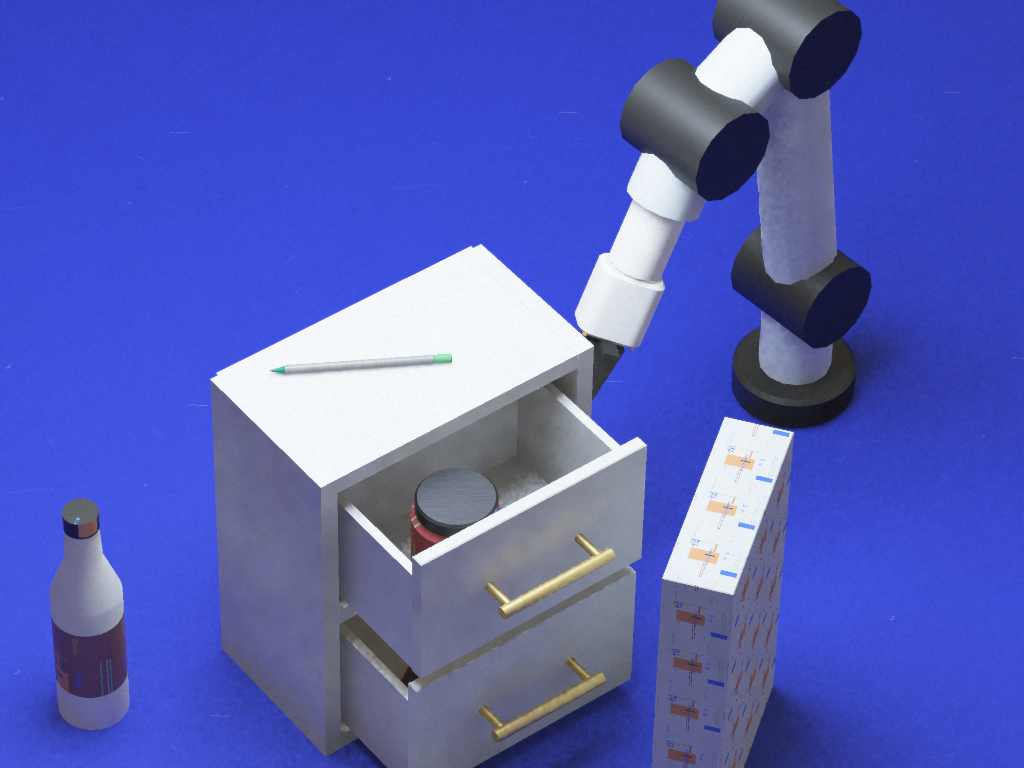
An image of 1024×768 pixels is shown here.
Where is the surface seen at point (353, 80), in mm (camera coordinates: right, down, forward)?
(-154, -295, 4433)

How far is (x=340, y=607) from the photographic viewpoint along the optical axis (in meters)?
3.699

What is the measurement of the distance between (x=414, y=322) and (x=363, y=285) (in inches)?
19.87

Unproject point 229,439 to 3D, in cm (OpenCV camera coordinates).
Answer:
(-22.9, 4.5, 369.0)

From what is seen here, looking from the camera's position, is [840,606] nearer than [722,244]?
Yes

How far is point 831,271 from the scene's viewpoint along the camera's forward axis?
3.989 m

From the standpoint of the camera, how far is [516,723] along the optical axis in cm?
371.7

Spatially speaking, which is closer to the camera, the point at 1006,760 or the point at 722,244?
the point at 1006,760

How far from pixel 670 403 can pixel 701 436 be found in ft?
0.163

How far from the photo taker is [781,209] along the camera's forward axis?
12.888 feet

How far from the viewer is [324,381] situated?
3.671 m

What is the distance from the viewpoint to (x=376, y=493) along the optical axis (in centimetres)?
373.1

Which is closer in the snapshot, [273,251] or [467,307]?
[467,307]

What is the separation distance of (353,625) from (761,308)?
1.613ft

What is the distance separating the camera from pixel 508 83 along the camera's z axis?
4.433m

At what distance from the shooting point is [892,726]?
3840mm

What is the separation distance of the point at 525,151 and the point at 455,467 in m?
0.653
